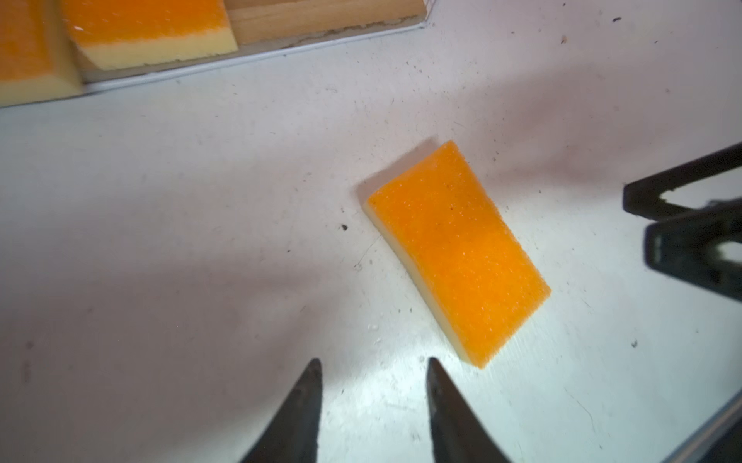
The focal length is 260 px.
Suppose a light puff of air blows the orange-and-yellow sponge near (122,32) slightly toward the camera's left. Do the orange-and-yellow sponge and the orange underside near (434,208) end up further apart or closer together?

further apart

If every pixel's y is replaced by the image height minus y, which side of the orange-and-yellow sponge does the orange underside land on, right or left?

right

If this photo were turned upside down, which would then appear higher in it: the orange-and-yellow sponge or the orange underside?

the orange underside

